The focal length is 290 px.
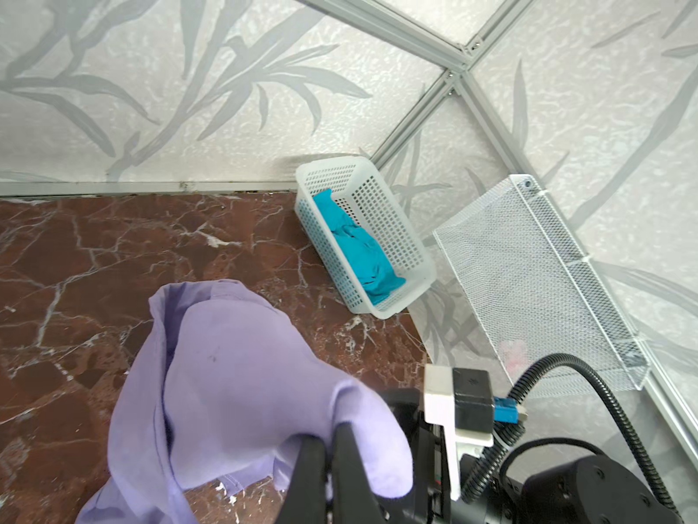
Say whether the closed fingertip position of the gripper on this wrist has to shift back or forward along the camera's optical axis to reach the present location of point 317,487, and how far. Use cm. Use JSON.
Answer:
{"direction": "back", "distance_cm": 3.0}

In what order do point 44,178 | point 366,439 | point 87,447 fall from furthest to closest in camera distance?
point 44,178 > point 87,447 > point 366,439

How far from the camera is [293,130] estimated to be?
0.611 m

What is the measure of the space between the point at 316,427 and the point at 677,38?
27.19 inches

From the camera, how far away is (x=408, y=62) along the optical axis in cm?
59.3

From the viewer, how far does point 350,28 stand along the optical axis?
0.473m

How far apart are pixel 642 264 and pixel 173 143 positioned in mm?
814

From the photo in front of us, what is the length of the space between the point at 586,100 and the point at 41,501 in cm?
92.9

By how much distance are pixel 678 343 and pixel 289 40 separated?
752 mm

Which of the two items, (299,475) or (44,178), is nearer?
(299,475)

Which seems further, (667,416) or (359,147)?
(359,147)

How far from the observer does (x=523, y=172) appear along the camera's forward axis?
0.573 meters

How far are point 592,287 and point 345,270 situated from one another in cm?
42.8

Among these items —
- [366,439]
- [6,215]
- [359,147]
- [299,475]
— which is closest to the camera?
[299,475]

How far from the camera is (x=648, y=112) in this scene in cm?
47.9

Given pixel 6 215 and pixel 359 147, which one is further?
pixel 359 147

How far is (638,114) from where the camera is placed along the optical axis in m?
0.487

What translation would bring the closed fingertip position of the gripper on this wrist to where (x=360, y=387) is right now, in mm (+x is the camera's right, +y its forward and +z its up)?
(10, 4, 12)

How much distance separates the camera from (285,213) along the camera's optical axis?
26.67 inches

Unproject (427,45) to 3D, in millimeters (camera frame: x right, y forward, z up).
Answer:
(137, 529, 359)

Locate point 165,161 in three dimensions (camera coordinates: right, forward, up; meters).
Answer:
(-0.341, 0.522, 0.174)

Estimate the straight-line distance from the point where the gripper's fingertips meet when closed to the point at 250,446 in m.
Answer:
0.027

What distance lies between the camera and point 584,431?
0.599 metres

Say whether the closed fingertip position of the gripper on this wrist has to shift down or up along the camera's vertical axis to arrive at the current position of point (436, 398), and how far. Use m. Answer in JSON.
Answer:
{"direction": "down", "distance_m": 0.038}

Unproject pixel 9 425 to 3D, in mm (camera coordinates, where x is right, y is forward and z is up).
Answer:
(-393, 314, -176)

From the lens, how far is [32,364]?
1.127 feet

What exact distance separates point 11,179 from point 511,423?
0.698m
